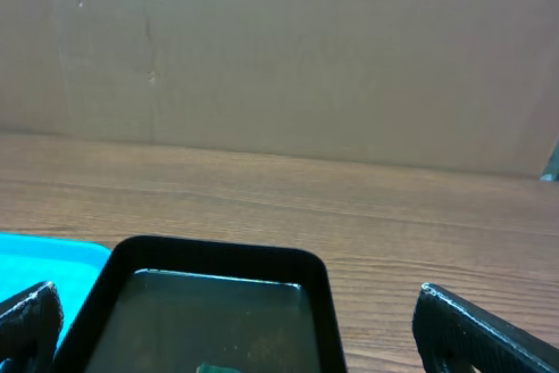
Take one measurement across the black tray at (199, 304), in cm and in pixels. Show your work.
True size ≈ 19.0 cm
Opposite edges: (84, 304), (332, 304)
Apparent size = 332 - 84 = 248 px
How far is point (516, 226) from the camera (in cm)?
47.8
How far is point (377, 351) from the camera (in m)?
0.295
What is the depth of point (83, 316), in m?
0.266
